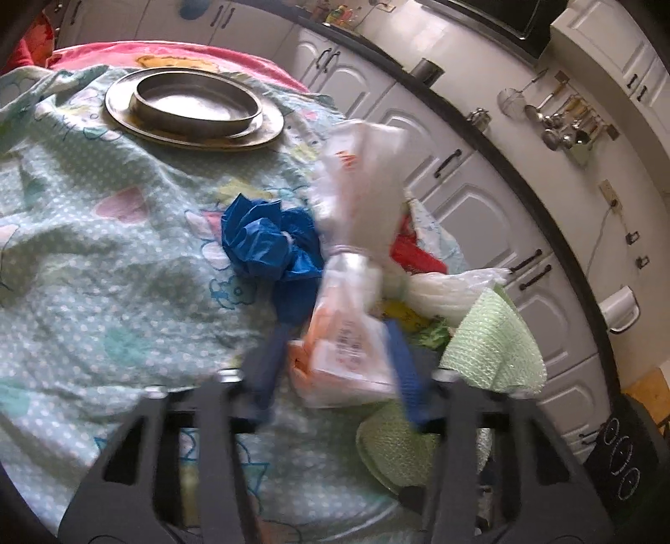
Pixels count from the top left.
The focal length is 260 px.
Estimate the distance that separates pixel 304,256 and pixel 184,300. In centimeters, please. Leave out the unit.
7.1
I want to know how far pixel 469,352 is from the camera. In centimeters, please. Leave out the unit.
12.2
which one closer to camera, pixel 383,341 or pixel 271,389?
pixel 271,389
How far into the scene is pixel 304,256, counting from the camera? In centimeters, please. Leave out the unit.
14.8
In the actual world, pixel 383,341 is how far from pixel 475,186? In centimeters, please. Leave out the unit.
78.4
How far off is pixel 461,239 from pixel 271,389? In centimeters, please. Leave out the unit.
83.4
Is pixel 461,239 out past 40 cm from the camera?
yes
